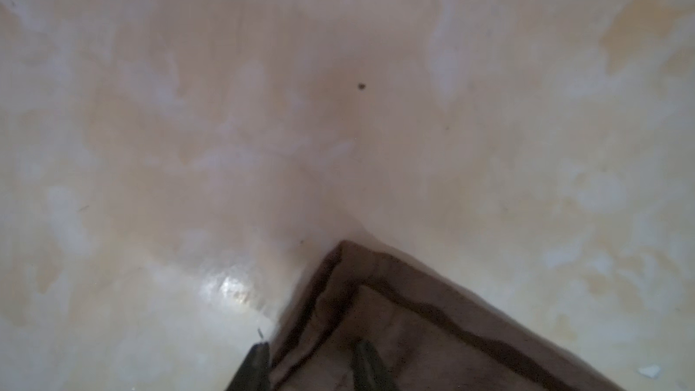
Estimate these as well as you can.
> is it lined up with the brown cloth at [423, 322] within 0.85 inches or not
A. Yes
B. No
B.
